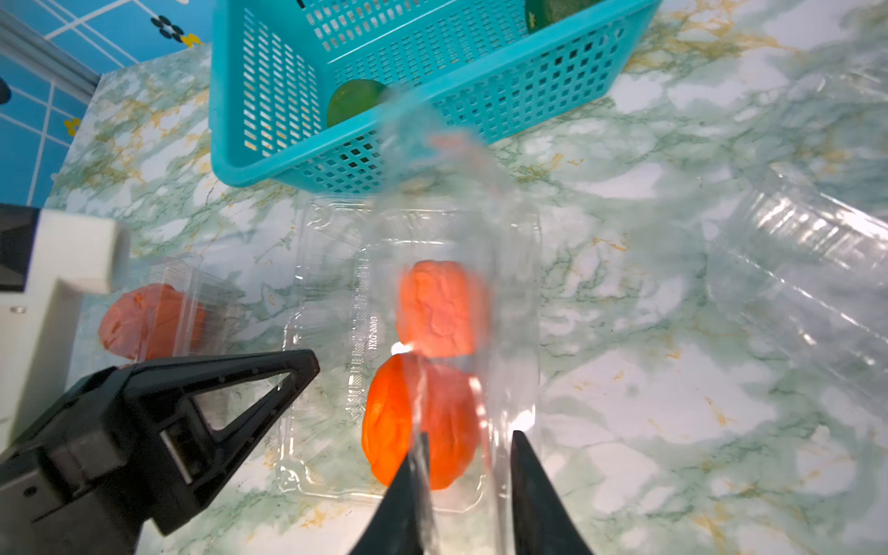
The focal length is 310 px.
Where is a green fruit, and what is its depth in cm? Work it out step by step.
Position in the image: (359, 95)
Edges: (327, 110), (382, 84)
Span in the image = √((382 − 327)² + (110 − 84)²) = 61 px
Physical span ≈ 5.3 cm
Depth = focal length × physical span ÷ span in the image = 310 × 5.3 ÷ 61 = 26.9 cm
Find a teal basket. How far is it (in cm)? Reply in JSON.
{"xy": [448, 47], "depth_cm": 34.8}
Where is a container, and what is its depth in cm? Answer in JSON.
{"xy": [797, 268], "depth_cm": 21.4}
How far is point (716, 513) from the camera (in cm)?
18.7
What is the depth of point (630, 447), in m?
0.207
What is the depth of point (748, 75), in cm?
26.4
